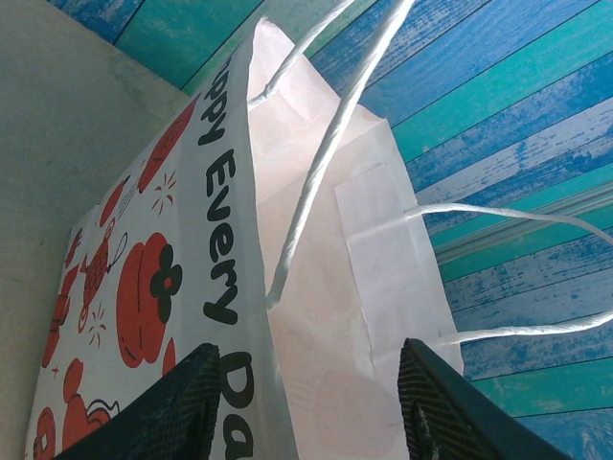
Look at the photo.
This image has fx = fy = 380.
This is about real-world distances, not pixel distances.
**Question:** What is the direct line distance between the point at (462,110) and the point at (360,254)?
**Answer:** 46 centimeters

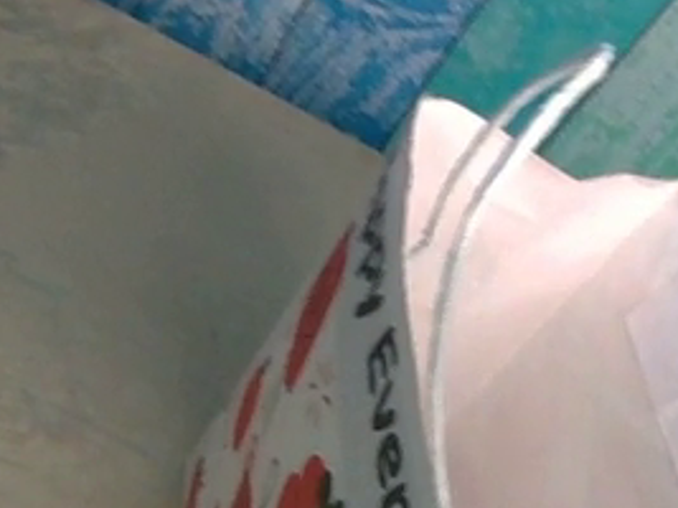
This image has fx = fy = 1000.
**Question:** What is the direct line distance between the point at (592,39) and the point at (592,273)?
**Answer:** 30 centimeters

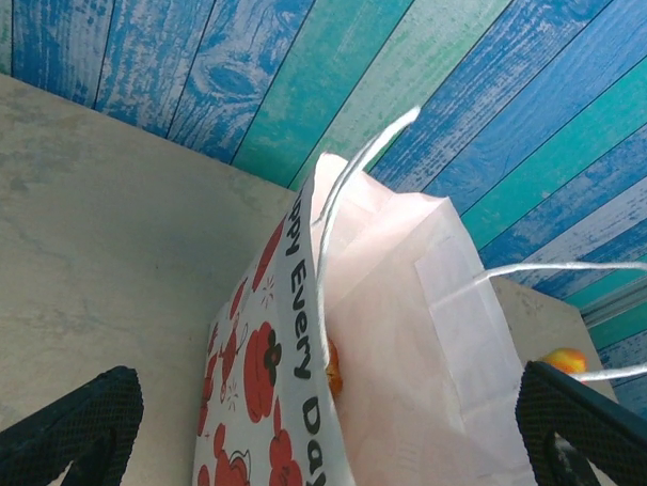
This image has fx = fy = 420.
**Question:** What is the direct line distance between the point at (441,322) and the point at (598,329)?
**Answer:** 82 centimeters

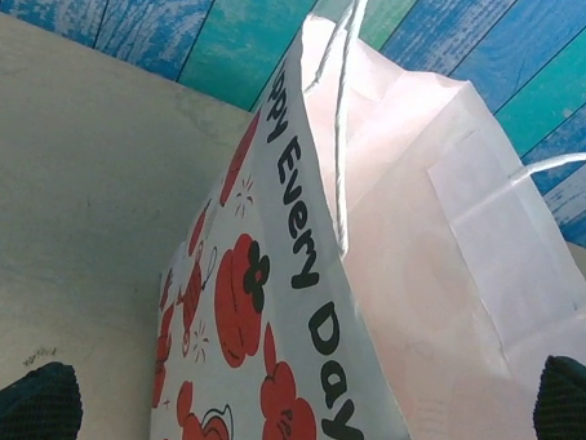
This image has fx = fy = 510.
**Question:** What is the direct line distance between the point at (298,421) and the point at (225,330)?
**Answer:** 7 centimeters

